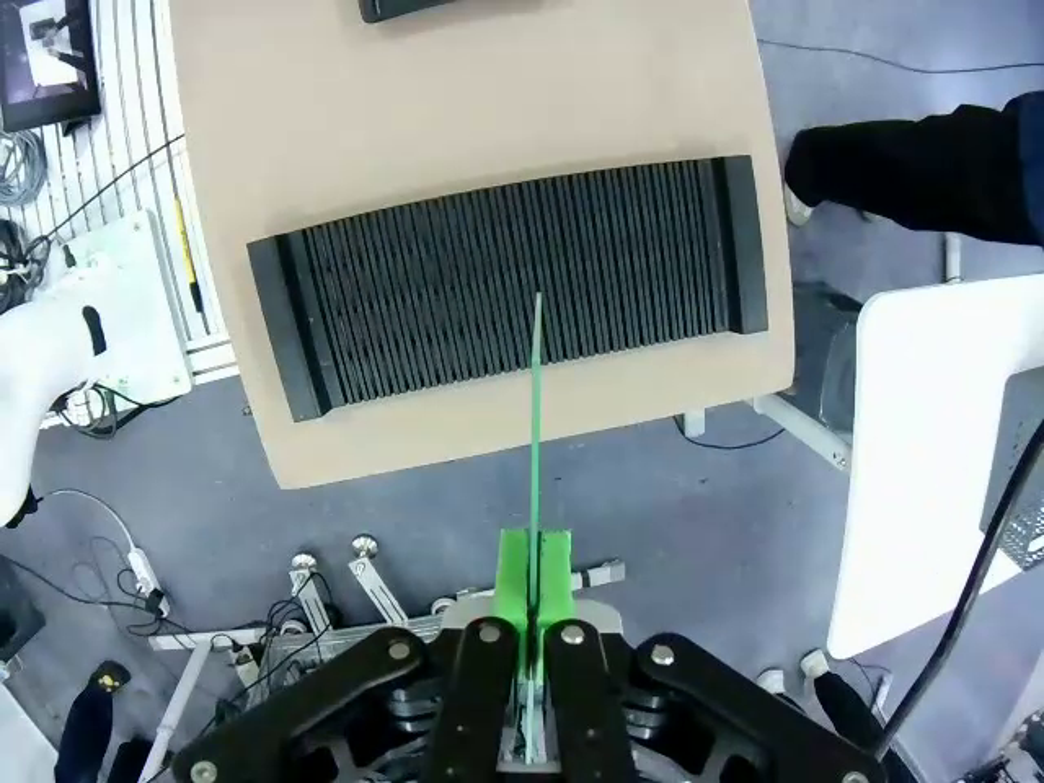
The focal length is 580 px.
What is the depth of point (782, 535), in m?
1.820
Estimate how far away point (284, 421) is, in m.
0.586
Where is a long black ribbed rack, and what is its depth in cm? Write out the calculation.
Position in the image: (408, 297)
Endpoints: (495, 187), (528, 354)
Apparent size = √((528 - 495)² + (354 - 187)²) = 170 px
Actual size ≈ 16.3 cm
Depth = focal length · actual size / apparent size = 580 · 16.3 / 170 = 55.6 cm
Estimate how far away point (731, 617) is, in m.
1.917
